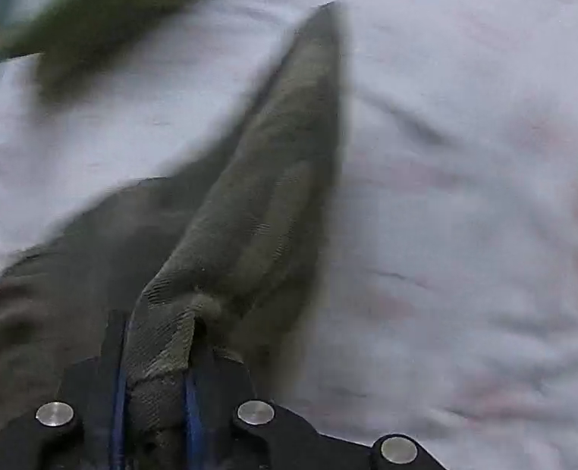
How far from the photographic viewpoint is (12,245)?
0.433 meters

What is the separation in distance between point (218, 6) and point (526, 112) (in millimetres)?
353

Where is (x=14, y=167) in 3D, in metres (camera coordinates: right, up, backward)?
(-0.347, 0.086, -0.516)

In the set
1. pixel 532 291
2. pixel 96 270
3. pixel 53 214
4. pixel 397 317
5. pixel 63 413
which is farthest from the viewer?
pixel 53 214

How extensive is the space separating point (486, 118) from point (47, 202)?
1.369ft

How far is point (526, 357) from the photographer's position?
18.7cm

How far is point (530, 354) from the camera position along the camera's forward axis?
18.7cm

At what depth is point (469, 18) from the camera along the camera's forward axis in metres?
0.285

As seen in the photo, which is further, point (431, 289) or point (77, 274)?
point (77, 274)

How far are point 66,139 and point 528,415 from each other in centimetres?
51.4

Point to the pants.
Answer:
(271, 187)

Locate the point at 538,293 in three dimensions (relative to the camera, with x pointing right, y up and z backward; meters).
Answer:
(0.119, -0.028, -0.194)

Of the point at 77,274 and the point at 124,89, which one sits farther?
the point at 124,89

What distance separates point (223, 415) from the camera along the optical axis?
8.3 centimetres

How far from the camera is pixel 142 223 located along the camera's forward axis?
11.74 inches

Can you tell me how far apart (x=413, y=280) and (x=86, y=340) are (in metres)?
0.202

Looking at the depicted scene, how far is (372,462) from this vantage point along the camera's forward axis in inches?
2.96

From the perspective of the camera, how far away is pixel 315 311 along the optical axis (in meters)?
0.250
